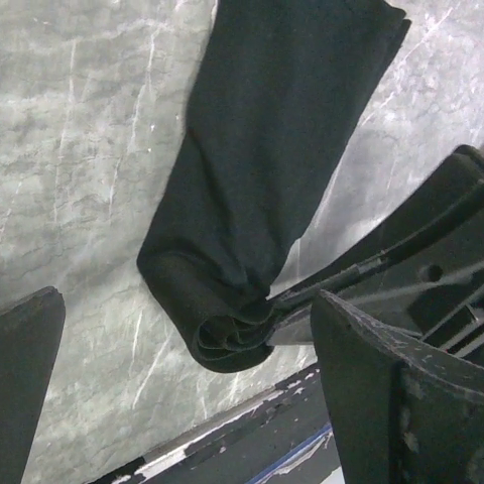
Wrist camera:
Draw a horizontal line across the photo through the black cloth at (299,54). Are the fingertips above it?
No.

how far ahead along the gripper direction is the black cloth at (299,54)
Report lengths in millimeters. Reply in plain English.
In the pointing direction, the distance still to close between the jaws and the black cloth is 122 mm.

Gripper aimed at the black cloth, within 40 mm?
no

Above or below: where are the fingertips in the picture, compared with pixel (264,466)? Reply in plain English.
In the picture, the fingertips are above pixel (264,466).

